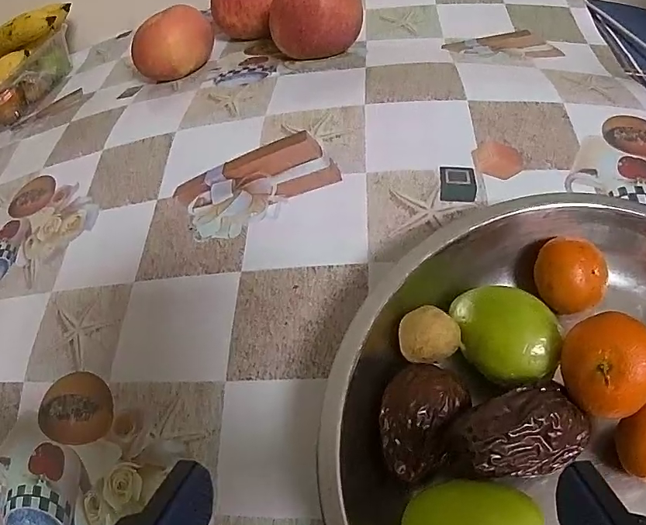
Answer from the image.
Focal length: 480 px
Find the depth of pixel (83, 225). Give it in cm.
Approximately 29.9 cm.
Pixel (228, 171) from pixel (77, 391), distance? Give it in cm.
Approximately 15.7 cm.
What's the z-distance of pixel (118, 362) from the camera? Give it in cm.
Approximately 22.9 cm.
